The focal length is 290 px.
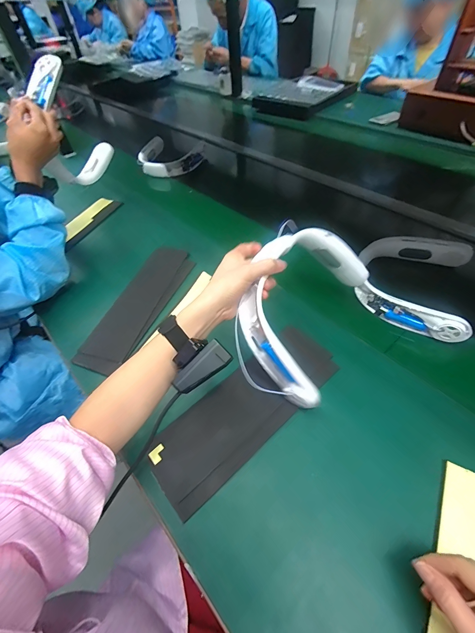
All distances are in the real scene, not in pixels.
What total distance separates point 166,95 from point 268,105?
0.791 metres

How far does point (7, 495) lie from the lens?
212 millimetres

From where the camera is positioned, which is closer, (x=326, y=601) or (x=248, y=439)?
(x=326, y=601)

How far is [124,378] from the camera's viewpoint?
317 mm

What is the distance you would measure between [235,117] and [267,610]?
1685 mm

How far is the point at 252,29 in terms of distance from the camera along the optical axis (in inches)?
57.89

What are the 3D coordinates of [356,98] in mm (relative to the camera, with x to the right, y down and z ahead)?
(513, -942, 1242)

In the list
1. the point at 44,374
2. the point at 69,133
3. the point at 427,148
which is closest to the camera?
the point at 44,374

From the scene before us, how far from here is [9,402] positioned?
61.3 cm

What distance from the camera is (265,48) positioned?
59.86 inches

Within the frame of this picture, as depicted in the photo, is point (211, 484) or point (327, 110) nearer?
point (211, 484)

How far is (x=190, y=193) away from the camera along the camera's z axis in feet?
2.612

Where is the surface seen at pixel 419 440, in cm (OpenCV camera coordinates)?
(23.6, 16.0, 37.2)

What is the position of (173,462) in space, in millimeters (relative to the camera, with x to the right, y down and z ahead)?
(-81, 187, 368)

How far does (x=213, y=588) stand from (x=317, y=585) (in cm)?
10.7

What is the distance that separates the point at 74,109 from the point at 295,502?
71.55 inches

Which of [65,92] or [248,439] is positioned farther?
[65,92]

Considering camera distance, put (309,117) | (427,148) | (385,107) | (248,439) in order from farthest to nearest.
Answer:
(385,107), (309,117), (427,148), (248,439)

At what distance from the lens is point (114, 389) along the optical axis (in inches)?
12.37

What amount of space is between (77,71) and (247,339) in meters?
2.726

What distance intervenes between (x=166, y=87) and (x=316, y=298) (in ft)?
5.760

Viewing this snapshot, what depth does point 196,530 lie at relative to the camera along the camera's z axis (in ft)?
1.079

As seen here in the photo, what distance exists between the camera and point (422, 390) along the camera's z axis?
0.407m
